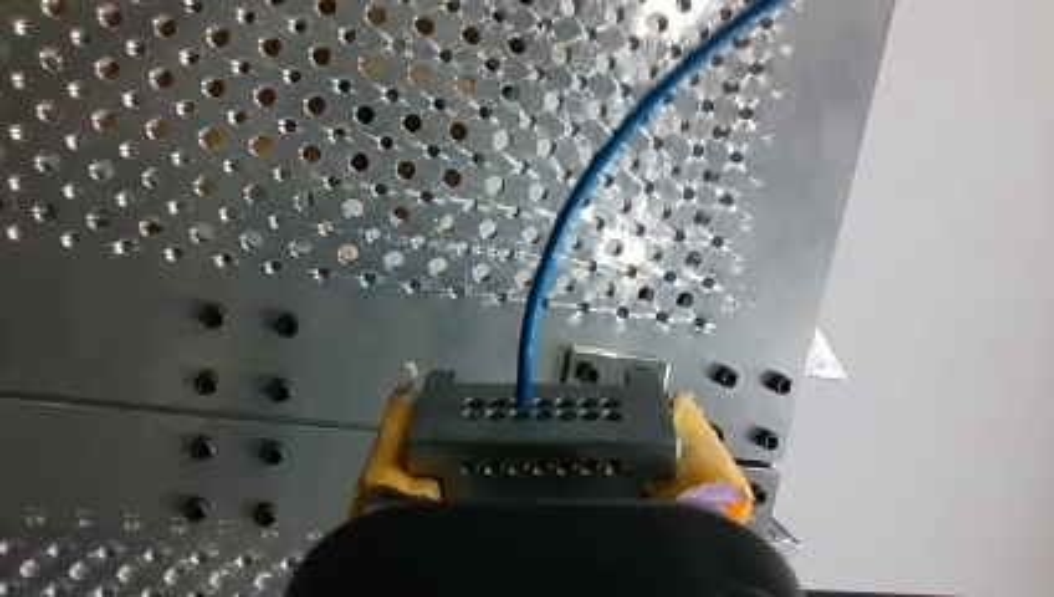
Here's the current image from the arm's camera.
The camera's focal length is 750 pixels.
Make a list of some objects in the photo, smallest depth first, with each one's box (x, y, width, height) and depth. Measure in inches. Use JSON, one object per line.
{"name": "black screw", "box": [199, 303, 27, 25], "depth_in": 12.8}
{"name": "black screw", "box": [194, 371, 25, 25], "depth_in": 13.0}
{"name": "black screw", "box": [273, 313, 28, 25], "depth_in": 13.0}
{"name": "black screw", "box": [266, 378, 27, 25], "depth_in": 13.3}
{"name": "black screw", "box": [189, 435, 27, 25], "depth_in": 13.3}
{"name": "black screw", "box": [184, 497, 25, 25], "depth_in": 13.3}
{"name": "black screw", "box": [259, 440, 24, 25], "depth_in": 13.5}
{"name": "black screw", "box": [254, 502, 24, 25], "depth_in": 13.7}
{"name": "black screw", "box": [711, 363, 27, 25], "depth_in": 14.6}
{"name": "black screw", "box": [763, 371, 30, 25], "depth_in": 14.9}
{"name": "black screw", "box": [751, 428, 27, 22], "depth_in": 15.1}

